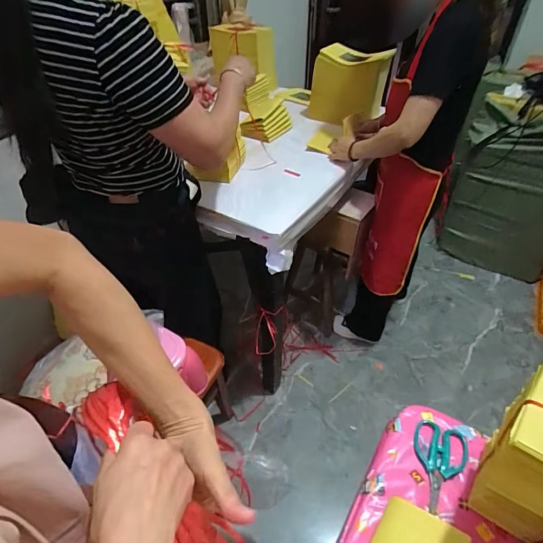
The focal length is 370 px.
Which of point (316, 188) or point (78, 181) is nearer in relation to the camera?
point (78, 181)

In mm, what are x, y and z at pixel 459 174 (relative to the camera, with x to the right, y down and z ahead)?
(860, -443, 1692)

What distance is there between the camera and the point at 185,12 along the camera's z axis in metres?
1.56

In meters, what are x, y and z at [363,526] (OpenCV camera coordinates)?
(0.133, 0.370, 0.536)

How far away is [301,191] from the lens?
3.465 ft

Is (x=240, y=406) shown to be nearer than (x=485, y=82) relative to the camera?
Yes

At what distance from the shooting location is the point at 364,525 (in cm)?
53.7

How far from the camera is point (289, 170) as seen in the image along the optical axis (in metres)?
1.11

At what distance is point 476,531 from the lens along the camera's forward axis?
534 mm

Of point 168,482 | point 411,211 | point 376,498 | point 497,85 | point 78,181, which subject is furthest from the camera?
point 497,85

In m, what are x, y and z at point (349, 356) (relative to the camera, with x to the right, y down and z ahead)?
(0.333, 0.360, 1.570)

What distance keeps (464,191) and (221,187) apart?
4.086ft

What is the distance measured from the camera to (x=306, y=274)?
1.71 m

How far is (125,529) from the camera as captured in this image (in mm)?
267

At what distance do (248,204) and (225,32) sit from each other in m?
0.84

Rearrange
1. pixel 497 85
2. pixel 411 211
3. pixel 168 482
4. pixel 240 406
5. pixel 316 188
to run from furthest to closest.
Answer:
pixel 497 85 > pixel 240 406 > pixel 411 211 > pixel 316 188 > pixel 168 482

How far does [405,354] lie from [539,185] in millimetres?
903

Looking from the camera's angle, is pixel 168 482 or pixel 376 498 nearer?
pixel 168 482

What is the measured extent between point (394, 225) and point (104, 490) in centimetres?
112.8

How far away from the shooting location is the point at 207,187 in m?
1.09

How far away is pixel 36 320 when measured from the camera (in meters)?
1.37

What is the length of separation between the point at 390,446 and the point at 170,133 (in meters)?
0.69

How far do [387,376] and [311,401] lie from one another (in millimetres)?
335
